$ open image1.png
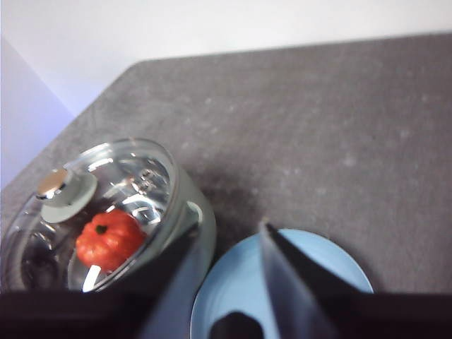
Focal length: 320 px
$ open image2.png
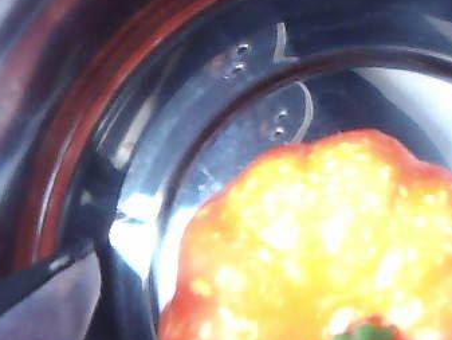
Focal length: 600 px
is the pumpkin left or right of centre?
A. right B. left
A
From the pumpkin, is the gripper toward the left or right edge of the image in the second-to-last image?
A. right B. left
A
